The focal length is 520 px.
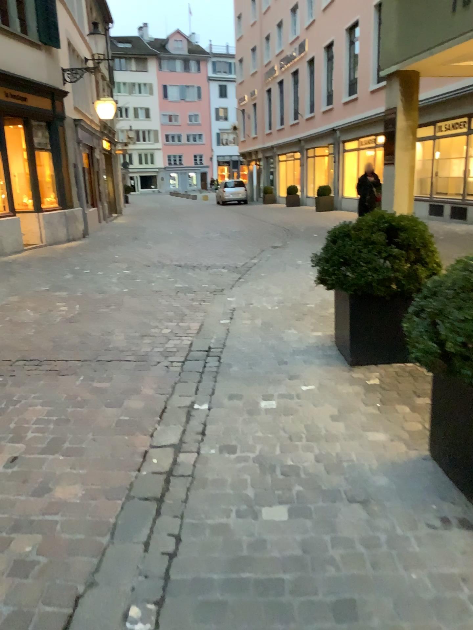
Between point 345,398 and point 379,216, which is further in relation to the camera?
point 379,216

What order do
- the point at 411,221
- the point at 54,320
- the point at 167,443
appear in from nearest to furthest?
the point at 167,443, the point at 411,221, the point at 54,320

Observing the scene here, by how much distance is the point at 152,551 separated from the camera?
6.12 ft

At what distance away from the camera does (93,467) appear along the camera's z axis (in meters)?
2.39

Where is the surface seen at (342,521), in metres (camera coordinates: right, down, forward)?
(0.40, 0.81, 1.97)

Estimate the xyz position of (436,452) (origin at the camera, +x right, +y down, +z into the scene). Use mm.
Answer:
(842, 608, 2186)

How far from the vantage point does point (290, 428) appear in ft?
8.93

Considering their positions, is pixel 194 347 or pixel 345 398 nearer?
pixel 345 398

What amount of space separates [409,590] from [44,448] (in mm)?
1769

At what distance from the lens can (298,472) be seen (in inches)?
90.8

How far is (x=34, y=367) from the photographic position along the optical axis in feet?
12.1

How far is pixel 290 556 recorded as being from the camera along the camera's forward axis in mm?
1792

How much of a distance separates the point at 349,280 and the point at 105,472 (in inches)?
74.4

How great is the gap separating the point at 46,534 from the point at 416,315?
1664 millimetres

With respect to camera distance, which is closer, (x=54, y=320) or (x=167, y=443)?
(x=167, y=443)

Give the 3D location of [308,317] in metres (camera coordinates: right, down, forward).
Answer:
(0.67, 0.09, 4.78)

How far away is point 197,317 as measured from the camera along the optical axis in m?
4.92

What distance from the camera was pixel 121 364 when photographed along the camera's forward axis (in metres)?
3.73

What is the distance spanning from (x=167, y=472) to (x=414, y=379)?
1697 mm

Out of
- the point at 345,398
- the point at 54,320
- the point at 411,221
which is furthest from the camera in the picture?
the point at 54,320

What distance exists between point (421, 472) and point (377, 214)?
194 centimetres

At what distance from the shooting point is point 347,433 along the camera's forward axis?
8.65 ft

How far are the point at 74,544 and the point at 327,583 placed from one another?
2.98ft
